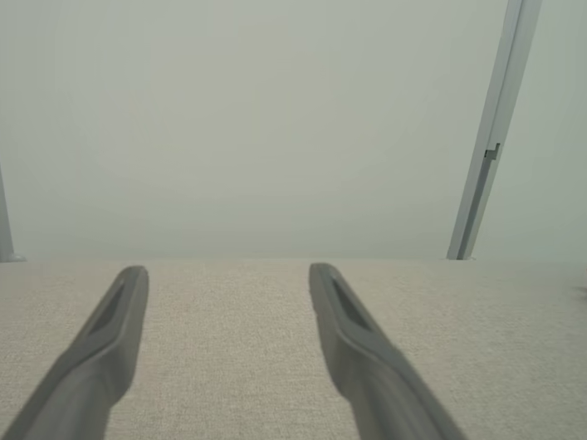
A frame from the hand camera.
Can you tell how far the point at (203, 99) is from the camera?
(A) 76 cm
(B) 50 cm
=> A
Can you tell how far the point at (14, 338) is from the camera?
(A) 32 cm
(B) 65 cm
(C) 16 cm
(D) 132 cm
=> A
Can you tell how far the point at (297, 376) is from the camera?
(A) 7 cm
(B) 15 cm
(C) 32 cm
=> C
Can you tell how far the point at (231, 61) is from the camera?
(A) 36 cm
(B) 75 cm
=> B
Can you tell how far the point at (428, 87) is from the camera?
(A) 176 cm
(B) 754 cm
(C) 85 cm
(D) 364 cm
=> C
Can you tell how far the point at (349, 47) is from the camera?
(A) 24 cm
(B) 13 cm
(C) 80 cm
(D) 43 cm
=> C
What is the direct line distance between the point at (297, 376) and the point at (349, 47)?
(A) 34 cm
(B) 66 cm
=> B
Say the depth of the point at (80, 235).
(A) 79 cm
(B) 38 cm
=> A
